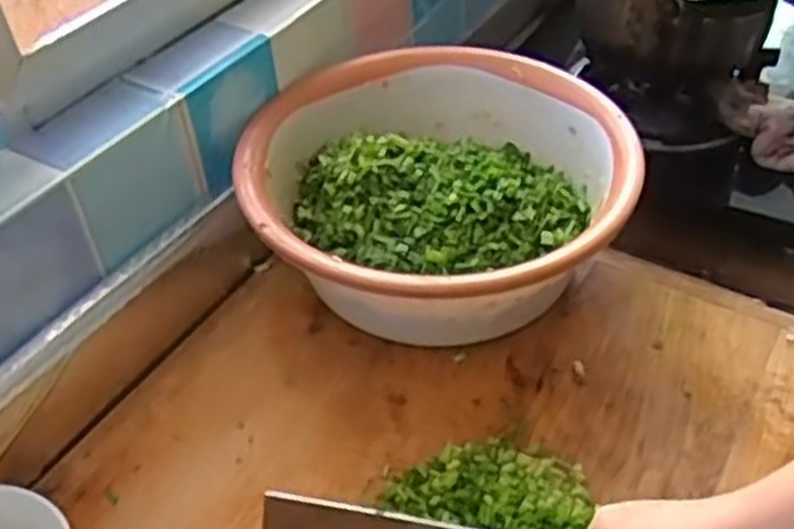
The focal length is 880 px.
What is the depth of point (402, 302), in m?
0.623
